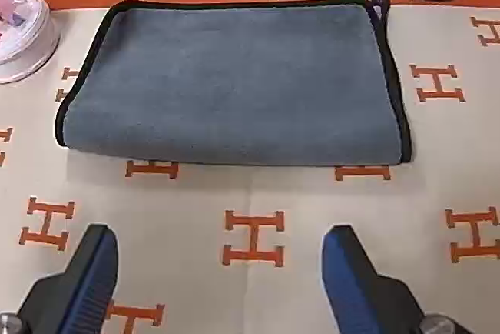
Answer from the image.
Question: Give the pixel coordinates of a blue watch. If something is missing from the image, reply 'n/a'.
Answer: n/a

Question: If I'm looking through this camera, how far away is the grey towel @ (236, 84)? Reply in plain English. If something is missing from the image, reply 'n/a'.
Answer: 422 millimeters or so.

